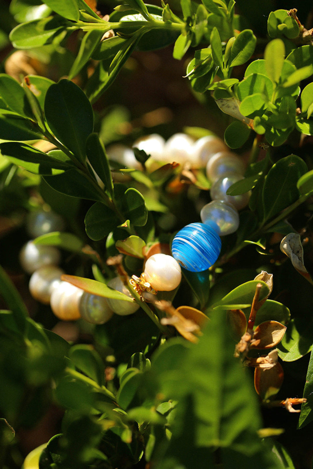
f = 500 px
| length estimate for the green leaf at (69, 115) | 2 cm. |
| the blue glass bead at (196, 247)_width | 1 cm. |
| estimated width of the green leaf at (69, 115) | 1 cm. |
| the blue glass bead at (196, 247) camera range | 11 cm. |
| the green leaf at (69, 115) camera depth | 11 cm. |
